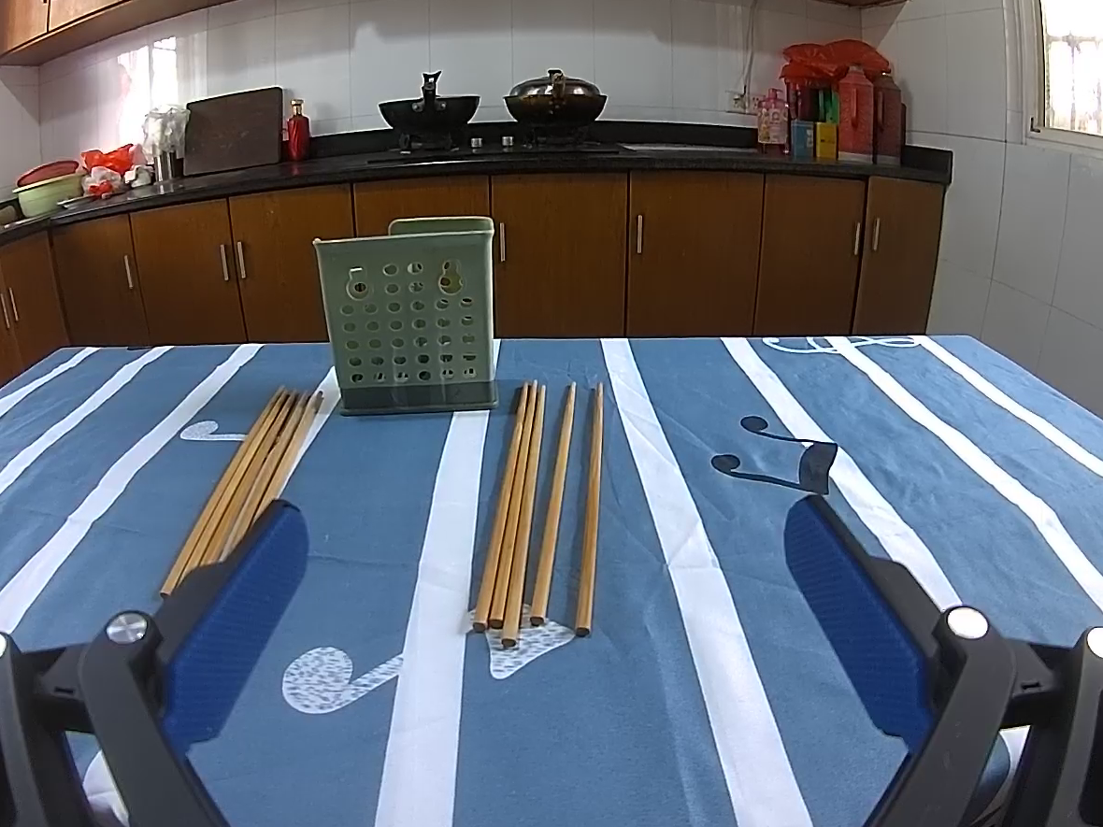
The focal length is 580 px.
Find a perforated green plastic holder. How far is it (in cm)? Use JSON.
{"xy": [408, 299], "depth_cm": 41.7}
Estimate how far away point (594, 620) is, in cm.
25.3
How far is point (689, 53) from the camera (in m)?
1.934
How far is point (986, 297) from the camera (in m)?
1.481
